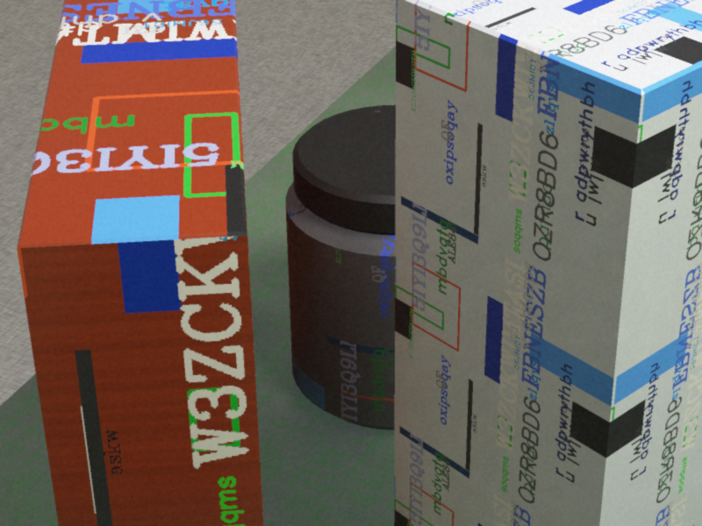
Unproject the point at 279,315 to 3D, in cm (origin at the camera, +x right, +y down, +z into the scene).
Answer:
(-2.9, 2.1, 61.2)

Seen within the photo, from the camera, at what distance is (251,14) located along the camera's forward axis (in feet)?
8.091

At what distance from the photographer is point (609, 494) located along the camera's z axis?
35.5 centimetres

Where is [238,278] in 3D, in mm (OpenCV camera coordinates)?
(-27, 4, 363)

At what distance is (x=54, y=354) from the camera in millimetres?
370

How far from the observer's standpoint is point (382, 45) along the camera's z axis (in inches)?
92.84

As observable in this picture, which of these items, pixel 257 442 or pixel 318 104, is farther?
pixel 318 104

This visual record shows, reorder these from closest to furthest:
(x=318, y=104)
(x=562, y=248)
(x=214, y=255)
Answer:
1. (x=562, y=248)
2. (x=214, y=255)
3. (x=318, y=104)

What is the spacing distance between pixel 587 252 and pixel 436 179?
0.046m

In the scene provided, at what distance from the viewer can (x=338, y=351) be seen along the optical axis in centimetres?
53.0

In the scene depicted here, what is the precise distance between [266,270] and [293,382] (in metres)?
0.080

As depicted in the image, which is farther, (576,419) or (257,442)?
(257,442)

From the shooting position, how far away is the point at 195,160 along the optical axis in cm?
38.6

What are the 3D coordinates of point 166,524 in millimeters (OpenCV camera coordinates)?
(-48, 68, 401)

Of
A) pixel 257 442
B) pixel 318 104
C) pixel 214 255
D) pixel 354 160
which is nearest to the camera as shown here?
pixel 214 255

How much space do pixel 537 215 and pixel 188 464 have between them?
0.117 m

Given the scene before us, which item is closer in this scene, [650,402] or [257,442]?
[650,402]

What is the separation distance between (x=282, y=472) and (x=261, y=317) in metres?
0.096

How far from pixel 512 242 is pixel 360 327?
0.597 ft

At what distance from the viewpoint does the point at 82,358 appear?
14.60 inches

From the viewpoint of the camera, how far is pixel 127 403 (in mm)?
379

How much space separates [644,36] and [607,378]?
0.075 meters

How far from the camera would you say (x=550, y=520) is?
0.371m
